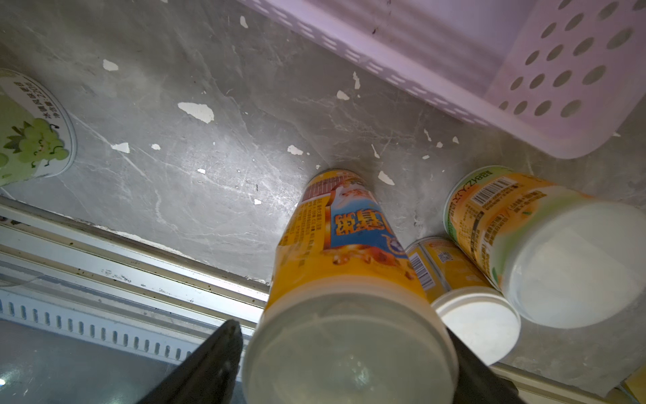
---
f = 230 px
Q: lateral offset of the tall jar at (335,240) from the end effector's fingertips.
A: 0.2cm to the right.
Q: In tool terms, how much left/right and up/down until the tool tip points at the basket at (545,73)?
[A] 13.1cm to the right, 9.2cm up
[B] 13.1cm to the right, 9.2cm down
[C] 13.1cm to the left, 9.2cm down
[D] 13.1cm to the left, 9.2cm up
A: A
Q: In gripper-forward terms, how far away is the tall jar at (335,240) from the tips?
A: 1.1cm.
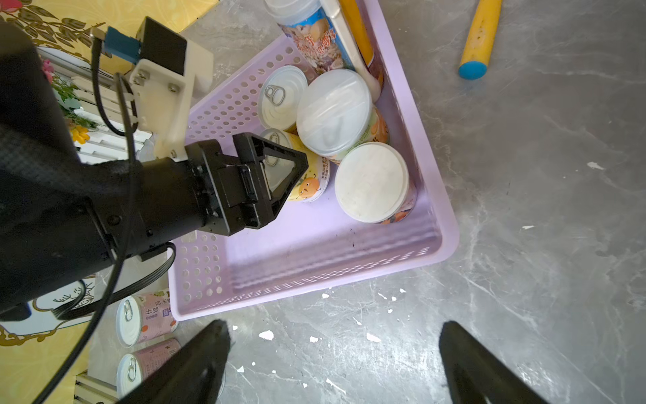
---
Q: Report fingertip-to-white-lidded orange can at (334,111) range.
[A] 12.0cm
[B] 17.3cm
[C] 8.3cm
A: B
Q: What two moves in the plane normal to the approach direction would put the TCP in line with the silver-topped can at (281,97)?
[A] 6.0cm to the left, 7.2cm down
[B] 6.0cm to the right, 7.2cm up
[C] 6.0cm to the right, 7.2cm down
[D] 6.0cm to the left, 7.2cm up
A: D
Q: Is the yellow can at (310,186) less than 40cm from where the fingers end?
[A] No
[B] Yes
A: B
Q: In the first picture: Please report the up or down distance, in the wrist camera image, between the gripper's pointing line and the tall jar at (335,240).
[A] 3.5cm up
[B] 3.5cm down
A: A
